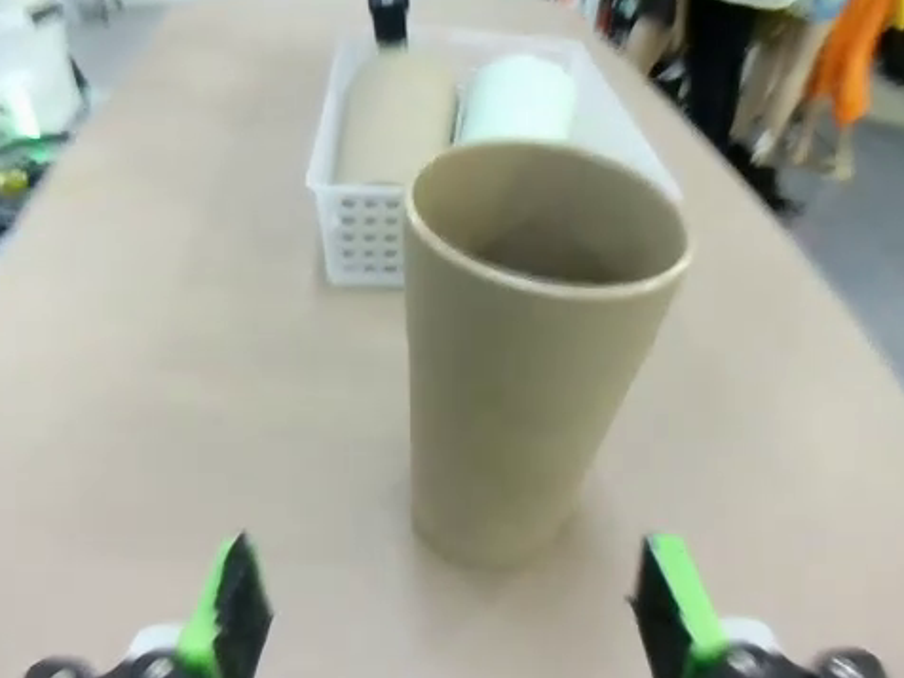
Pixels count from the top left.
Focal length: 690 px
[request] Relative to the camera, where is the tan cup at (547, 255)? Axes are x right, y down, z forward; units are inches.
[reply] (1.5, -1.3, 9.7)
